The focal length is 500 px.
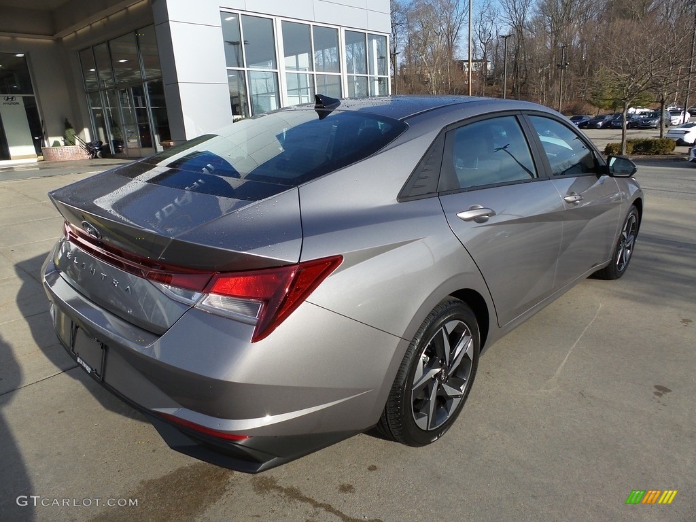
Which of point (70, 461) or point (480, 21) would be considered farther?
point (480, 21)

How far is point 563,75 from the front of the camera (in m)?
63.6

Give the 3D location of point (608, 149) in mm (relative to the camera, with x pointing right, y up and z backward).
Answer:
(10412, 4466, -19969)

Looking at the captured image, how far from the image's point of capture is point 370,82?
20.7 metres

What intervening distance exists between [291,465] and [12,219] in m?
6.98

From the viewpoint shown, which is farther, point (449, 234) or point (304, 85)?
point (304, 85)

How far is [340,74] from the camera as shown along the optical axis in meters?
19.2

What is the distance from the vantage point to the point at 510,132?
308 cm

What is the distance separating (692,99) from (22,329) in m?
51.8

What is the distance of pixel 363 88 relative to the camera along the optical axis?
67.3 feet

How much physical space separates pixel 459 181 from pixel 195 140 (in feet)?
5.80

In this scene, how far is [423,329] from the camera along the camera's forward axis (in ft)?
7.18

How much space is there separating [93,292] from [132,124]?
18575 mm

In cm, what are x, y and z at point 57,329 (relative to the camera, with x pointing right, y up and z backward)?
(-144, -34, -248)

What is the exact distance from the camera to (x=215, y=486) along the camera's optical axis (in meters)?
2.23

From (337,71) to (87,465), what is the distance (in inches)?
736

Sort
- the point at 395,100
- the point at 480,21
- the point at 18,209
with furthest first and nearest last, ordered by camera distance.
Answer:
the point at 480,21 > the point at 18,209 > the point at 395,100

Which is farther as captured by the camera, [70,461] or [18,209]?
[18,209]

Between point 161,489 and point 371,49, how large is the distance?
20.5 metres

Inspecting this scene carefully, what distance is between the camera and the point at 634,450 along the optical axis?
2395 mm

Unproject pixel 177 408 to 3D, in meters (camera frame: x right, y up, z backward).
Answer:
(-0.63, -0.54, -1.83)

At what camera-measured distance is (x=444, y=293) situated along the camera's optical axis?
226 centimetres

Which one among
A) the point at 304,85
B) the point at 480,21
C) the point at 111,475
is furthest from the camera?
the point at 480,21
